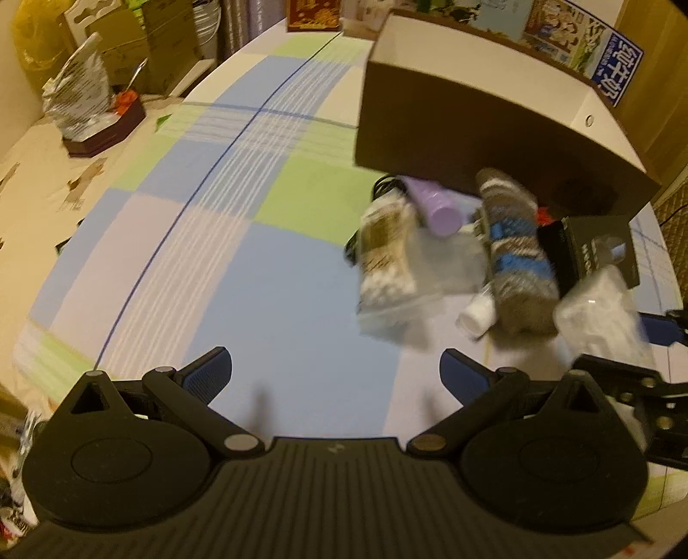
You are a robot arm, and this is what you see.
1. Estimate the camera's range to point (442,23).
[A] 501 millimetres
[B] 334 millimetres
[C] 223 millimetres
B
2. What's the distance from my viewpoint to point (577,404)?
[A] 107 millimetres
[B] 70 millimetres
[C] 45 millimetres
B
3. How much is the distance from point (577,404) to point (181,311)?
[A] 119 millimetres
[B] 248 millimetres
B
4. Measure the straight-line distance from point (442,23) to point (257,380).
[A] 228 millimetres
[B] 492 millimetres
B
5. Is point (253,83) farther from the camera than point (444,341), or is it the other way around?
[A] point (444,341)
[B] point (253,83)
B
6. Tell which is farther away: point (181,311) or point (238,57).
[A] point (238,57)
[B] point (181,311)
A
7. Determine the distance from point (253,83) to point (238,57).
[A] 115 millimetres
[B] 205 millimetres
[C] 65 millimetres
A
8. I'd like the distance from the camera to point (257,380).
[A] 207 millimetres
[B] 122 millimetres
A
